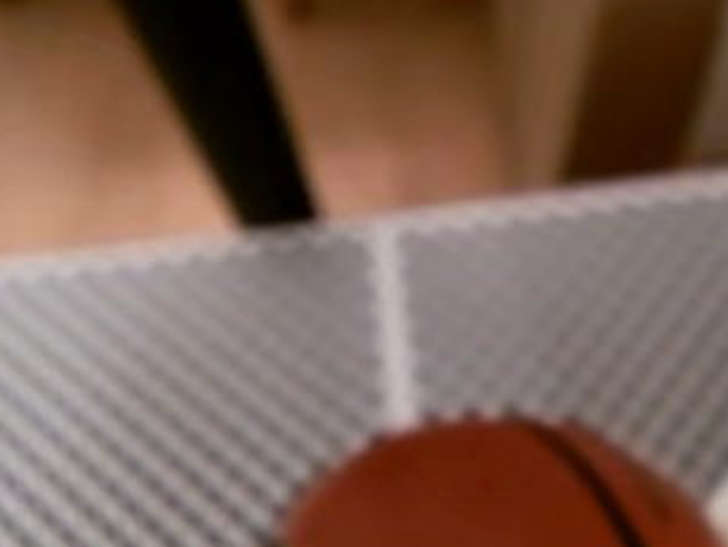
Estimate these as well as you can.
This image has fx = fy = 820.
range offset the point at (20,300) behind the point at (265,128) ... 46 mm
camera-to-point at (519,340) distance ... 267 mm
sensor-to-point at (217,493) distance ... 256 mm
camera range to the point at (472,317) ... 272 mm
